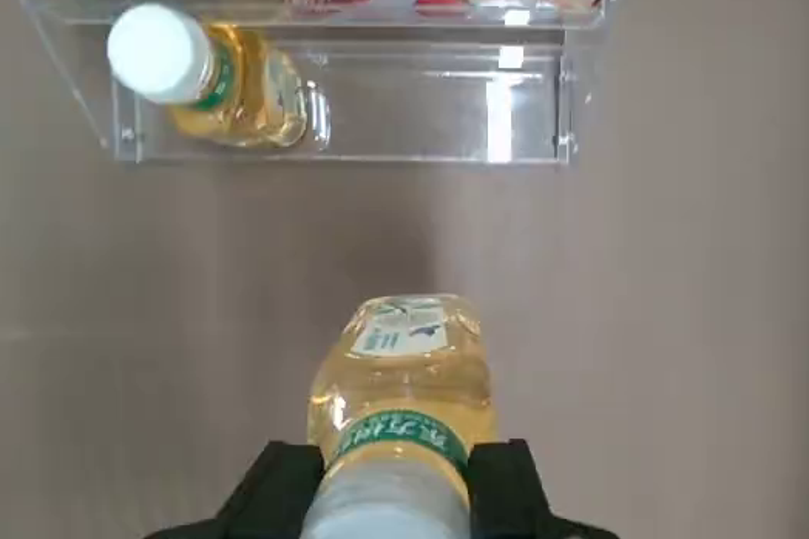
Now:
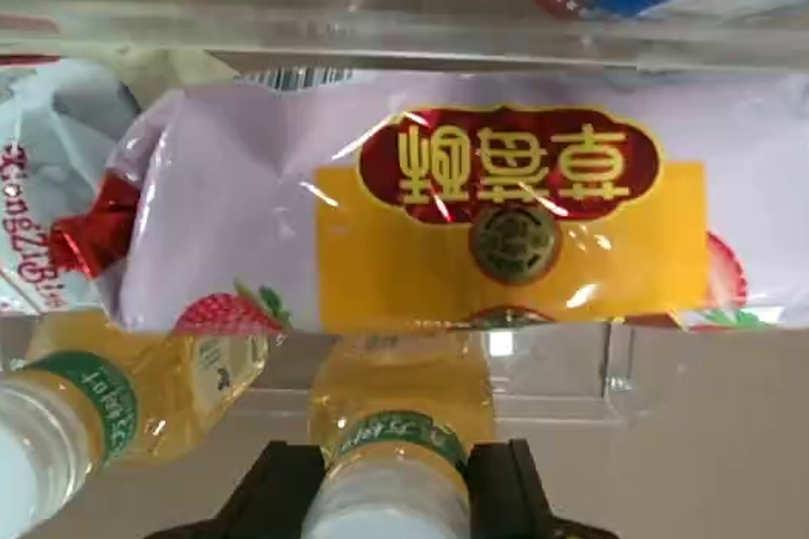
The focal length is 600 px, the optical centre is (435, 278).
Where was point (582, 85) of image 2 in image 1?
out of view
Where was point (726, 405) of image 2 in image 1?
[648, 164]
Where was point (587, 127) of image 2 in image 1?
out of view
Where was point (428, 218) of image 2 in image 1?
out of view
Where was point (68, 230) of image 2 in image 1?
out of view
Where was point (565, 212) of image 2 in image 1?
out of view
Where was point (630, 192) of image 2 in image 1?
out of view
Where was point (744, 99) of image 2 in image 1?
out of view
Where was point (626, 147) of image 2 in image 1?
out of view
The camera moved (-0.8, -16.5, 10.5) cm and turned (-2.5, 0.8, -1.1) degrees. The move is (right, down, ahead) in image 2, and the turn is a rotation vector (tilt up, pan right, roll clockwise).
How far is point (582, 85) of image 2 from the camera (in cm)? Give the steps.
Match in image 1: out of view, so can't triangulate
Depth by eye ≈ 12.9 cm
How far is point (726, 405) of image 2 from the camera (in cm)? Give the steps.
Match in image 1: (648, 164)
Lens distortion: small
With the camera's turn undone = (648, 164) rotated by (2.5, -0.8, 1.1) degrees = (643, 141)
Disparity in y = 141 − 405 = -264 px
Pixels from centre = 141 − 278 = -137 px
Depth = (focal length × move down − pixels from centre × move ahead) / disparity = (600 × (-16.5) − (-137) × 10.5) / (-264) = (-9900 − (-1438.5)) / (-264) = -8461.5 / (-264) = 32.1 cm
